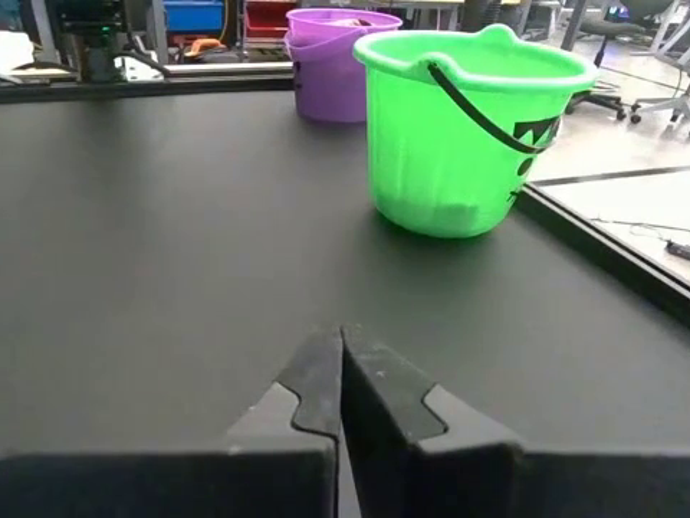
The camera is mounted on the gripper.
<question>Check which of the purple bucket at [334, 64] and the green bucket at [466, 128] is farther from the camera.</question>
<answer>purple bucket</answer>
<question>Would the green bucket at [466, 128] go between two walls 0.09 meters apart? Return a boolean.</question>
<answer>False</answer>
